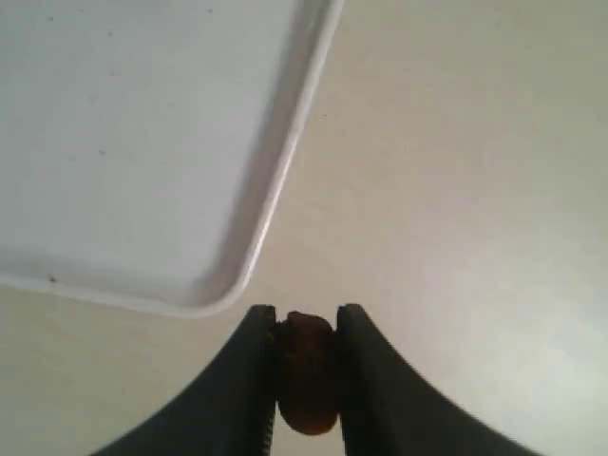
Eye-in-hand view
I'd like to know how much farther point [142, 84] is than the held date located at [306, 380] from where the camera is.
(A) 8.4 centimeters
(B) 12.9 centimeters
(C) 5.5 centimeters
B

How do point [117, 73] and point [356, 213] compare, which is closer to the camera?
(A) point [356, 213]
(B) point [117, 73]
B

how much farther is point [501, 212] compared to the tray located at [143, 143]
(A) 6.8 centimeters
(B) 14.4 centimeters
(C) 1.5 centimeters
(D) 3.2 centimeters
A

What depth would a depth sensor at the camera report for point [462, 222]?
(A) 30.2 centimeters
(B) 56.5 centimeters
A

